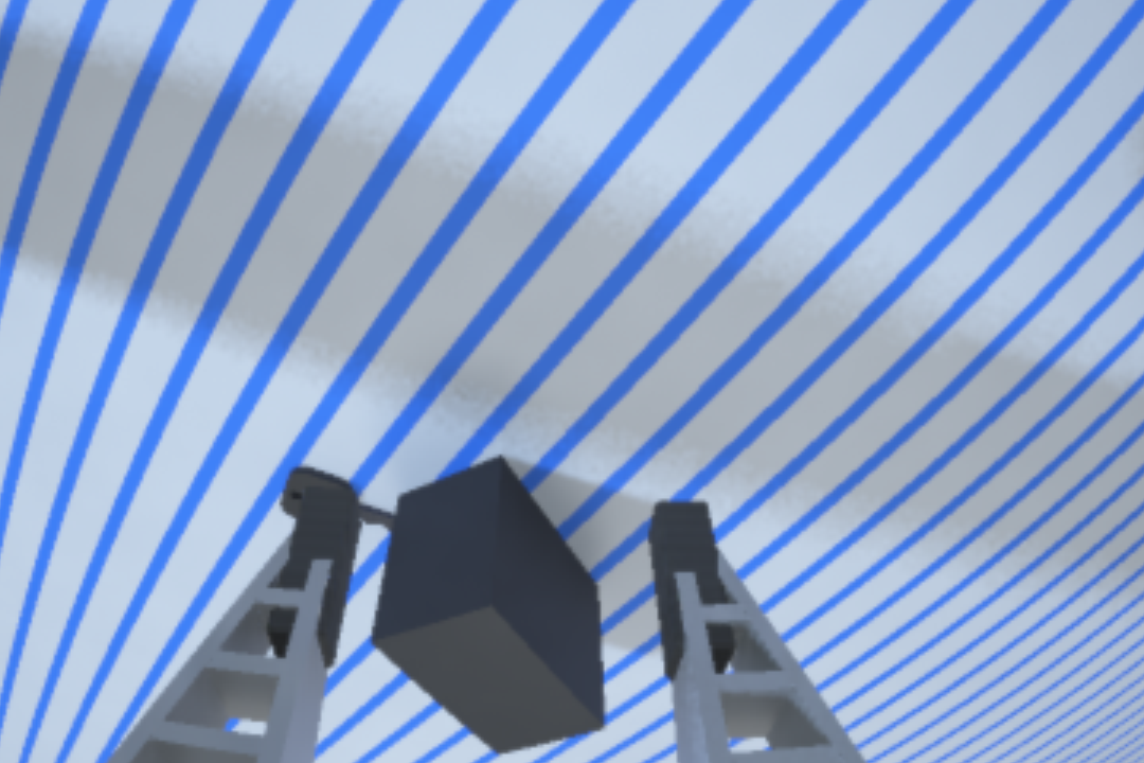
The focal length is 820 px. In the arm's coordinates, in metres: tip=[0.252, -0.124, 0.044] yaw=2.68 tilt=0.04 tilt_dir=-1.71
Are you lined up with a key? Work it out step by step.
Key: at (316, 475)
Going straight down, the gripper lands at: (521, 212)
Offset right in the picture ≈ -0.061 m
Offset up in the picture ≈ -0.091 m
Picture right, in the arm's axes = (cos(yaw), sin(yaw)) = (cos(2.68), sin(2.68)) = (-0.895, 0.445)
Picture up, in the arm's axes = (-sin(yaw), cos(yaw)) = (-0.445, -0.895)
Move = offset right × picture right + offset up × picture up = -0.061 × (-0.895, 0.445) + (-0.091) × (-0.445, -0.895) = (0.095, 0.054) m
New position = tip + move = (0.252, -0.124) + (0.095, 0.054) = (0.347, -0.070) m
Distance to move = √(0.095² + 0.054²) = 0.109 m
Lined up (within 0.02 m)? 0.109 ≥ 0.02, so no
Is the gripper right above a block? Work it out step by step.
Block: at (490, 611)
Going straight down, the gripper lands at: (521, 212)
Offset right in the picture ≈ -0.003 m
Offset up in the picture ≈ -0.082 m
Picture right, in the arm's axes = (cos(yaw), sin(yaw)) = (cos(2.68), sin(2.68)) = (-0.895, 0.445)
Picture up, in the arm's axes = (-sin(yaw), cos(yaw)) = (-0.445, -0.895)
Move = offset right × picture right + offset up × picture up = -0.003 × (-0.895, 0.445) + (-0.082) × (-0.445, -0.895) = (0.039, 0.072) m
New position = tip + move = (0.252, -0.124) + (0.039, 0.072) = (0.291, -0.052) m
Distance to move = √(0.039² + 0.072²) = 0.082 m
Lined up (within 0.02 m)? 0.082 ≥ 0.02, so no
